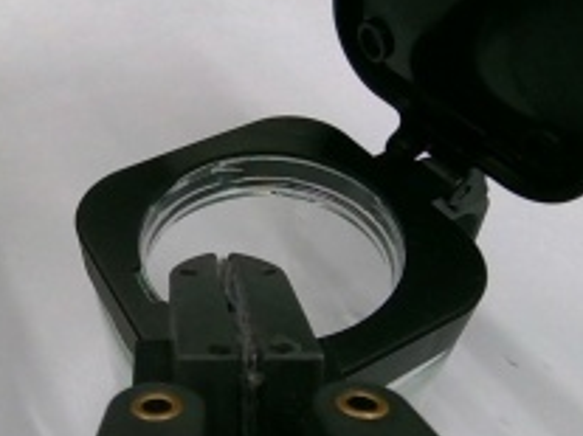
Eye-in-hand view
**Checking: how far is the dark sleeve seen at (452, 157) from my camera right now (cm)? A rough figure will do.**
No dark sleeve in view, so I can't say.

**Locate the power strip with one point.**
I can't answer that: there isn't a power strip in the photo.

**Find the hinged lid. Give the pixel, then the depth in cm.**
(530, 54), 12 cm

